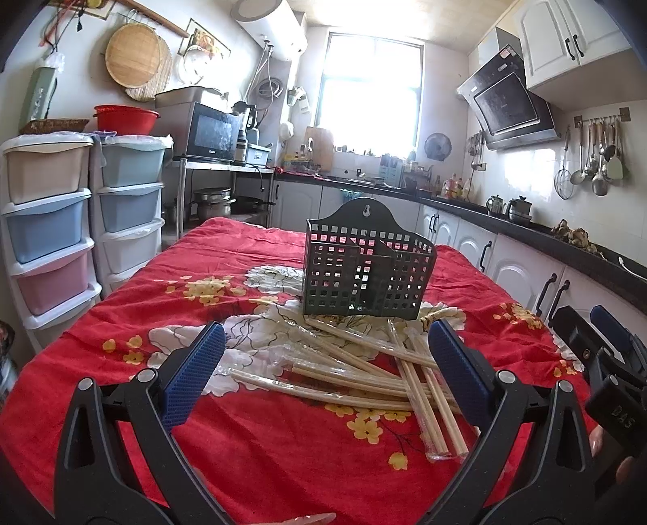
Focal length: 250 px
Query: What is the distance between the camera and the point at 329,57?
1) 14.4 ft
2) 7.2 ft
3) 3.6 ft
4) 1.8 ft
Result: 2
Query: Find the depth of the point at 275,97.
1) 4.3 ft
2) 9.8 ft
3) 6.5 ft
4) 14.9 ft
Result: 3
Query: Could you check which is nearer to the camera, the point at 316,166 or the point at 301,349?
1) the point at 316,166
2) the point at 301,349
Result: 2
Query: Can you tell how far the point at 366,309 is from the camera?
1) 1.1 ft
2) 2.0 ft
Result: 1
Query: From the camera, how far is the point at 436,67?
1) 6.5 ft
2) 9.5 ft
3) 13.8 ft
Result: 1
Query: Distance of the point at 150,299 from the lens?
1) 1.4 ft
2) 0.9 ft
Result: 2
